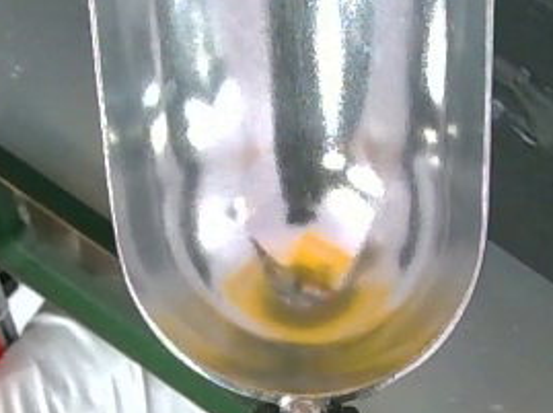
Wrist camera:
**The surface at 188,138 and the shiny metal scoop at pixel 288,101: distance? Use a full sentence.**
From the surface at 188,138 to the shiny metal scoop at pixel 288,101 it is 0.6 in.

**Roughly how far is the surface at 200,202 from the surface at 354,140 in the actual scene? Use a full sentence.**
The surface at 200,202 and the surface at 354,140 sit about 1.0 in from each other.

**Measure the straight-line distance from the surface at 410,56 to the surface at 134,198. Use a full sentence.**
The actual distance between the surface at 410,56 and the surface at 134,198 is close to 1.8 in.

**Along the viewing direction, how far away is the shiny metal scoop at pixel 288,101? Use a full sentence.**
In camera coordinates, the shiny metal scoop at pixel 288,101 has a depth of 4.7 in.

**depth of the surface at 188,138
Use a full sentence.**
The camera is separated from the surface at 188,138 by 4.9 in.

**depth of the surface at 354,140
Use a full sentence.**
The surface at 354,140 appears at a camera distance of 4.8 in.

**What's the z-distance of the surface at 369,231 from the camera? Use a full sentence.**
The distance between the camera and the surface at 369,231 comes out to 4.9 in.

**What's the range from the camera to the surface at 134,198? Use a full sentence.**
The surface at 134,198 is at a depth of 5.0 in.

